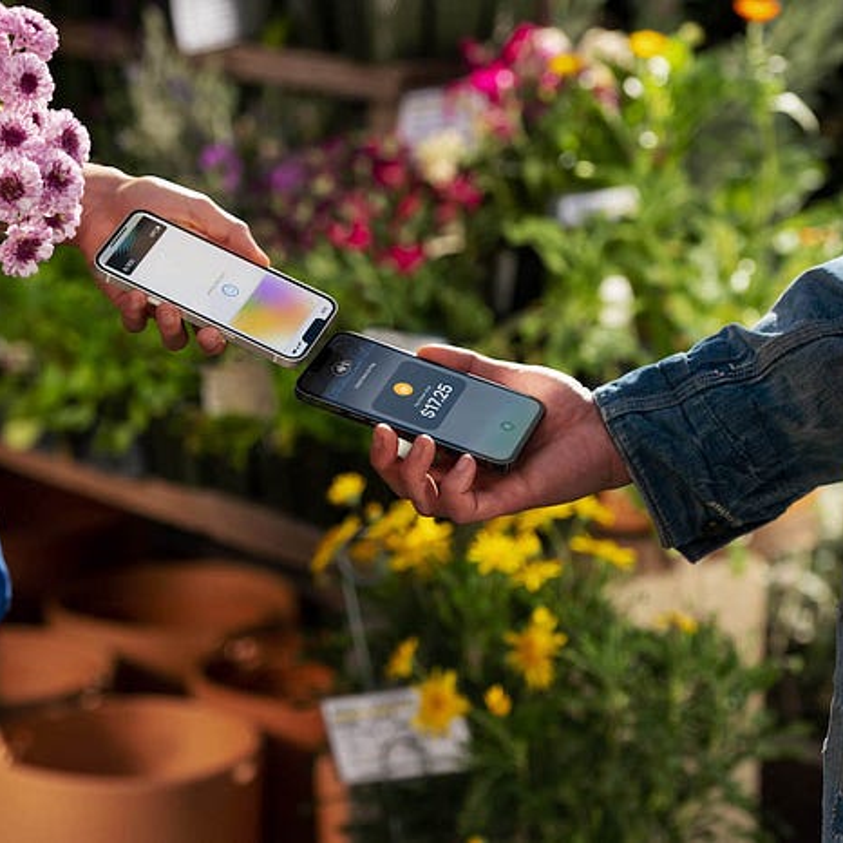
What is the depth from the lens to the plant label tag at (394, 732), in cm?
213.7
